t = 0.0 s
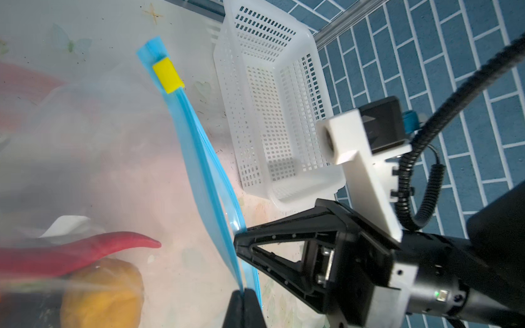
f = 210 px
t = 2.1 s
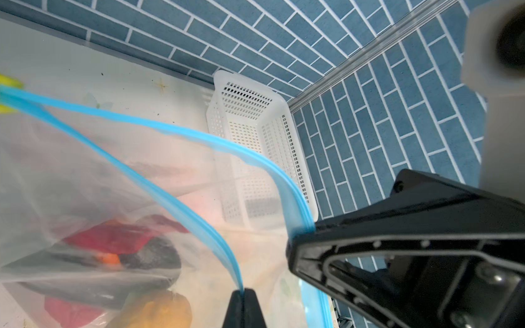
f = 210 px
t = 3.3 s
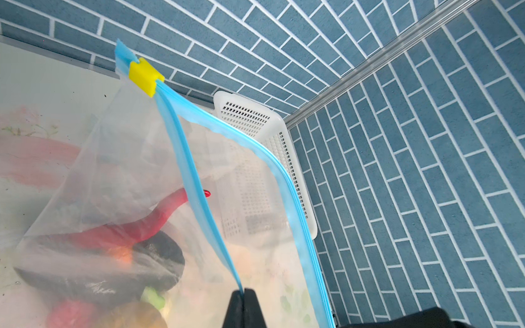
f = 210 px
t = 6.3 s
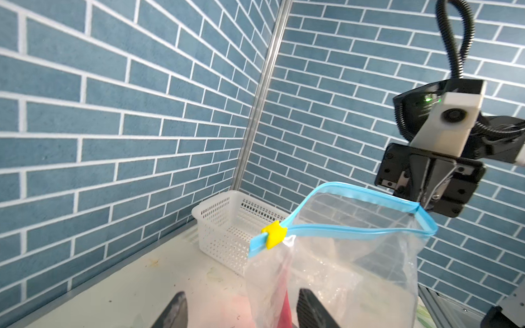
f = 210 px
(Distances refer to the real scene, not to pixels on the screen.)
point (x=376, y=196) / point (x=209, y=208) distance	44.6 centimeters.
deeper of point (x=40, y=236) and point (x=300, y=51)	Point (x=300, y=51).
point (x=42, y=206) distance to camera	25.8 centimeters.
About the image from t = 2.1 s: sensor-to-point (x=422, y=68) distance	60.7 centimeters.
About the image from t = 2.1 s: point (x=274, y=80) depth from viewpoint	69.5 centimeters.
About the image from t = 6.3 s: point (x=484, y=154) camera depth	32.5 centimeters.
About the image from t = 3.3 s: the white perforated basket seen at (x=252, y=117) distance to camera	58.9 centimeters.
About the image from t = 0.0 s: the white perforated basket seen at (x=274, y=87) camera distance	54.4 centimeters.
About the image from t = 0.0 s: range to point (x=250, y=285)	16.3 centimeters.
